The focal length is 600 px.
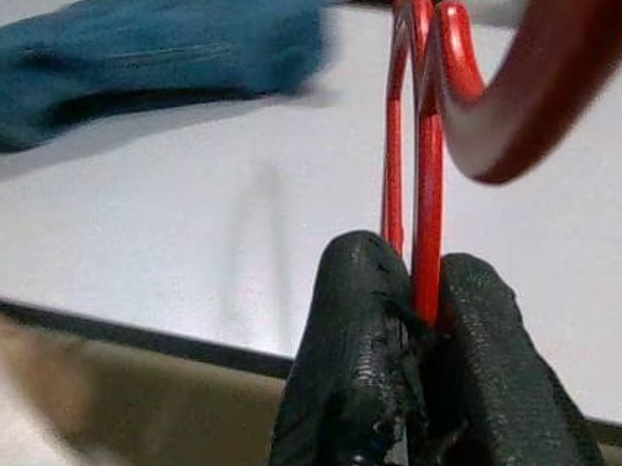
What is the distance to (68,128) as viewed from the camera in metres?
0.449

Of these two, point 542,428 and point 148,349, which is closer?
point 542,428

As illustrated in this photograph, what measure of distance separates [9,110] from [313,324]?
0.398 metres

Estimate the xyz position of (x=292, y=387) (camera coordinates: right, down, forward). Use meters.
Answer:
(-0.002, 0.017, 0.067)

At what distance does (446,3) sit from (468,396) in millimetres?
53

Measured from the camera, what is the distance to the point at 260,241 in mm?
337

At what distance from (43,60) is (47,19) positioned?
165 millimetres

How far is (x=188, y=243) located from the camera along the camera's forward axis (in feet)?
1.093

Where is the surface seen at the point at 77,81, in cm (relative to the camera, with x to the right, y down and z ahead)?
(-16.7, -10.9, 43.6)

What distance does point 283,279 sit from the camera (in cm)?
31.0

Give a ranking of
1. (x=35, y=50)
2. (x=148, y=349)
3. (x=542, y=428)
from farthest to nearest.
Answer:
1. (x=35, y=50)
2. (x=148, y=349)
3. (x=542, y=428)

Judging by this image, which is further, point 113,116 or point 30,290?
point 113,116

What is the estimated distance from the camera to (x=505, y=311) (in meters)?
0.073

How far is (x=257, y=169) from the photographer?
40.7 cm

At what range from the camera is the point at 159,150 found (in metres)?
0.425

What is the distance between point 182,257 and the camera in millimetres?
323

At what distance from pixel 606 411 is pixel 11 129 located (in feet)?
1.292

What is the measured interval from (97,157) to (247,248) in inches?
5.87

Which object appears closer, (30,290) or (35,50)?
(30,290)

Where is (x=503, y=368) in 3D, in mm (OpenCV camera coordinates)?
(21, 15, 64)

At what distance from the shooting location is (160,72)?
1.538 feet

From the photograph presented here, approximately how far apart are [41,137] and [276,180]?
0.175 metres

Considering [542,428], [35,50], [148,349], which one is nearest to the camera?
[542,428]
